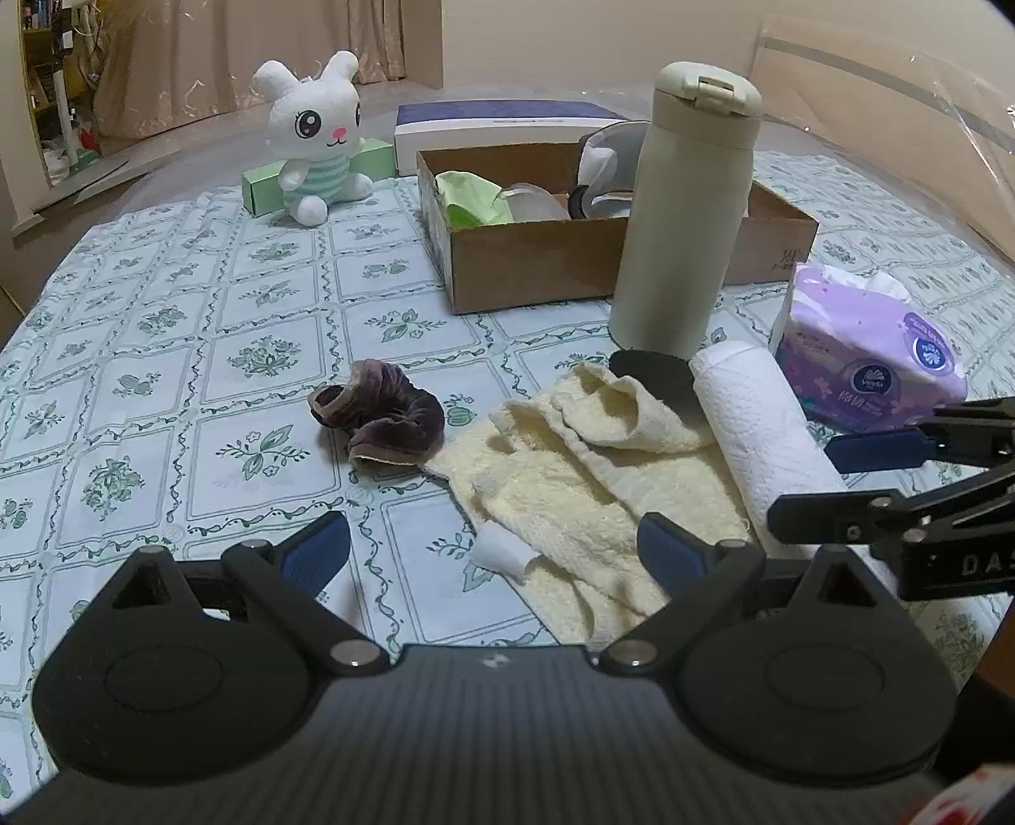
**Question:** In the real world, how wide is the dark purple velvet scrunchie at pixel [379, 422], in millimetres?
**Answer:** Just about 53 mm.

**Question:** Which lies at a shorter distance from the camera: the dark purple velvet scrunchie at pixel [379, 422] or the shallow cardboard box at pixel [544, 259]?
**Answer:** The dark purple velvet scrunchie is nearer.

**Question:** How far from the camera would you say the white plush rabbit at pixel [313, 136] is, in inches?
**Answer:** 15.4 in.

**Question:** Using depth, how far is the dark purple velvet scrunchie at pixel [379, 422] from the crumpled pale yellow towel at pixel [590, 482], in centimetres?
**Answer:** Around 9.7 cm, point to point.

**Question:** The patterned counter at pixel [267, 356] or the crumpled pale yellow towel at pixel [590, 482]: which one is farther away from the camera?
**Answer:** The patterned counter is farther.

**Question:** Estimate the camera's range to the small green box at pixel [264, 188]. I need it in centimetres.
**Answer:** Approximately 46.3 cm.

